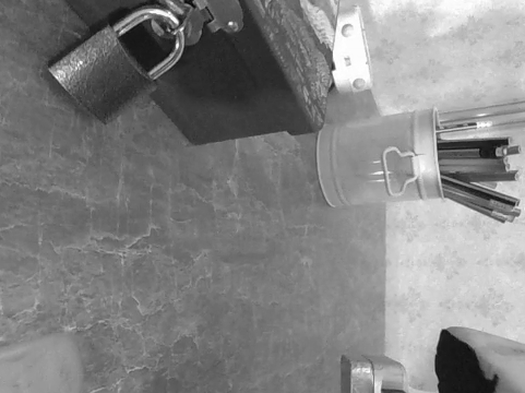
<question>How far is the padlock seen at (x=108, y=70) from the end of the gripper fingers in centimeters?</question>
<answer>12.2 cm</answer>
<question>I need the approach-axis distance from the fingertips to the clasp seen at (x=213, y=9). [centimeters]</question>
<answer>10.4 cm</answer>
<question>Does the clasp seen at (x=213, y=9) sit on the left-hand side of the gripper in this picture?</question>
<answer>yes</answer>
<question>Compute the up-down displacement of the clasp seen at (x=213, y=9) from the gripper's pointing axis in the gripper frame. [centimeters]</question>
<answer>6.4 cm up</answer>
